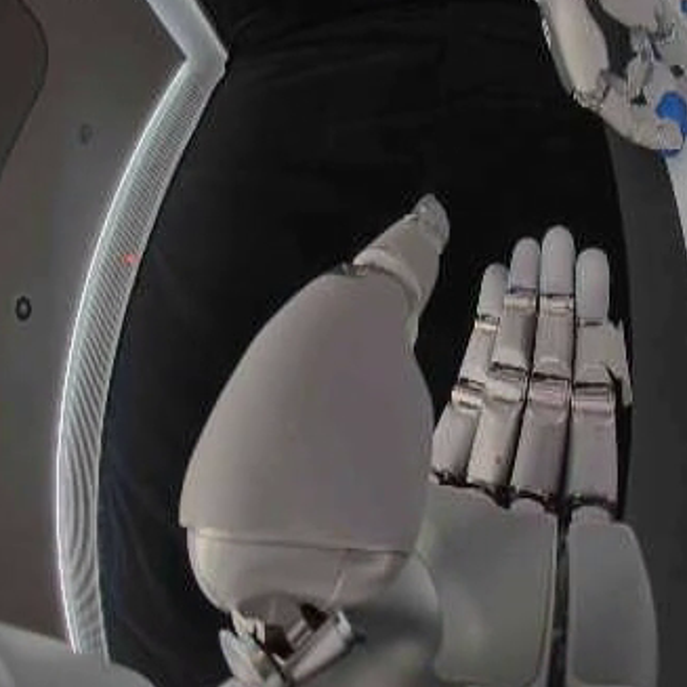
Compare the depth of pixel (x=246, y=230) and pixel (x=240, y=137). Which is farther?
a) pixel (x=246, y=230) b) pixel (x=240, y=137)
b)
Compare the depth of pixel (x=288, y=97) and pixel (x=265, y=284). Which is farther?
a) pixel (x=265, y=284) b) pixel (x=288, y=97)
b)
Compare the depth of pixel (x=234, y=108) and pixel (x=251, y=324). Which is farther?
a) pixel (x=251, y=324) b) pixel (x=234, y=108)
b)
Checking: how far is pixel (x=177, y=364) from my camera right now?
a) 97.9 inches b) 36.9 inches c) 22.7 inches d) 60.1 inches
b)
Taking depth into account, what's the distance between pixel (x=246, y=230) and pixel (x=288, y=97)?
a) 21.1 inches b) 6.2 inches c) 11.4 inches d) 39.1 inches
a)
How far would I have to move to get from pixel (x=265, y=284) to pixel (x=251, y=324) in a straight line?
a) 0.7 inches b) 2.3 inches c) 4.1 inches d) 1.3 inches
c)
